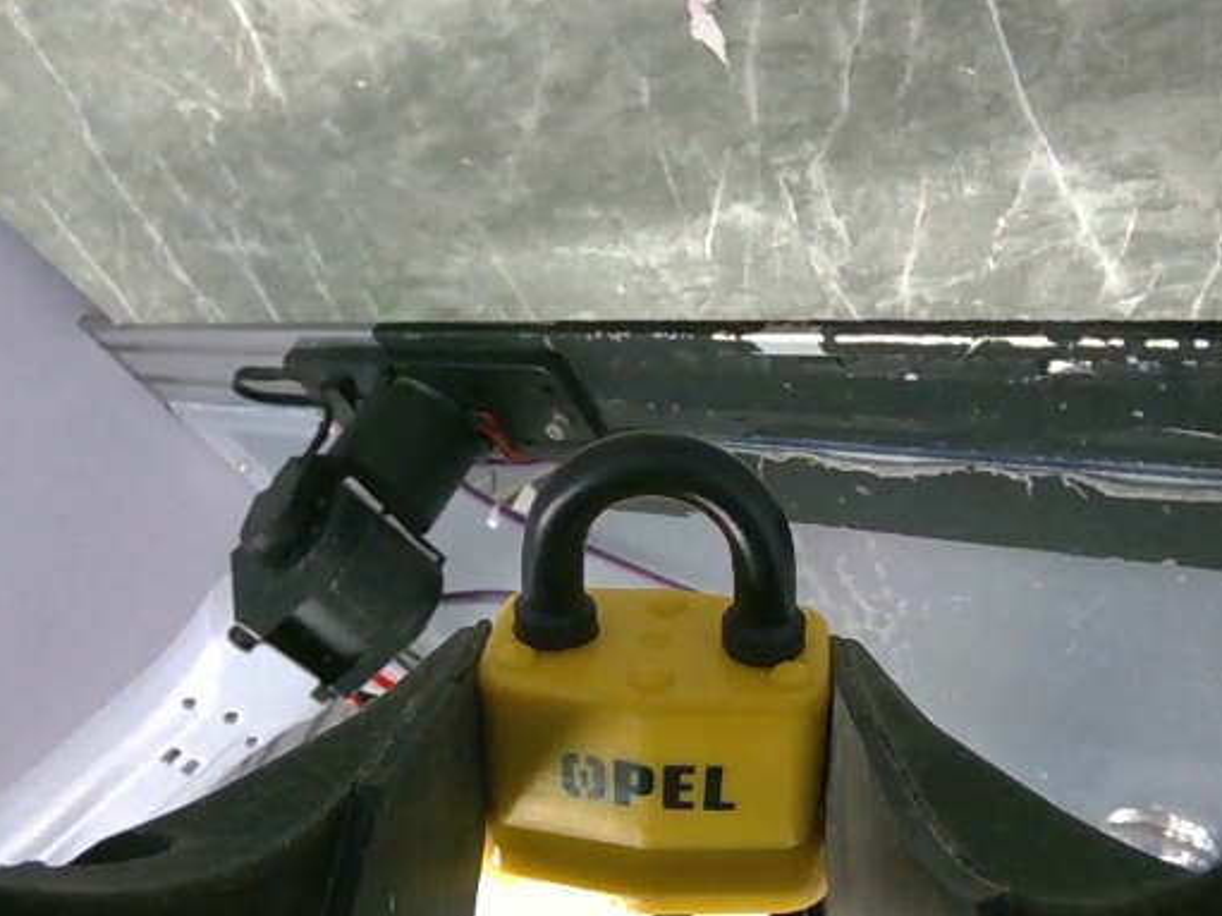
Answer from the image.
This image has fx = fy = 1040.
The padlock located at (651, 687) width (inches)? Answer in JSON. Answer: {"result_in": 1.6}
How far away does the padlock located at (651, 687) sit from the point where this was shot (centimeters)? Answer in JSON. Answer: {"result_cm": 12.2}
